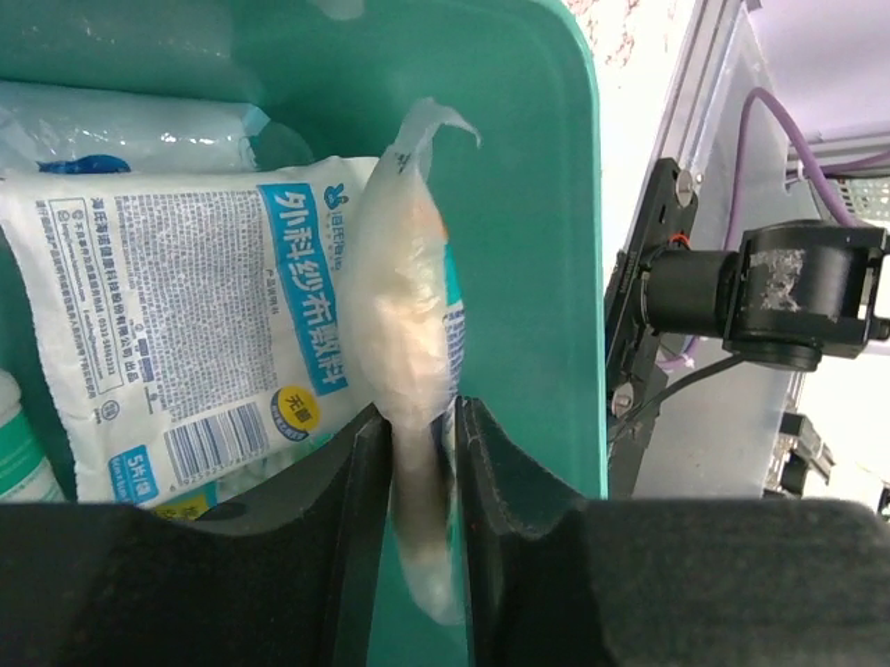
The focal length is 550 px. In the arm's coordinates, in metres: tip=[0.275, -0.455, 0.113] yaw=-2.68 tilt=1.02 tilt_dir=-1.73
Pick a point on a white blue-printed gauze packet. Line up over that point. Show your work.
White blue-printed gauze packet: at (181, 320)
Going straight down, the gripper lands at: (332, 385)
Gap right in the image ≈ -0.047 m
Gap up in the image ≈ 0.025 m
Image right, in the arm's axes = (cos(yaw), sin(yaw)) = (cos(-2.68), sin(-2.68)) = (-0.895, -0.445)
Image up, in the arm's axes = (-sin(yaw), cos(yaw)) = (0.445, -0.895)
Move = gap right × image right + gap up × image up = -0.047 × (-0.895, -0.445) + 0.025 × (0.445, -0.895) = (0.053, -0.001) m
Goal = tip + move = (0.275, -0.455) + (0.053, -0.001) = (0.328, -0.456) m
Distance to move = √(0.053² + (-0.001)²) = 0.053 m
Lined up already (within 0.02 m)? 0.053 ≥ 0.02, so no
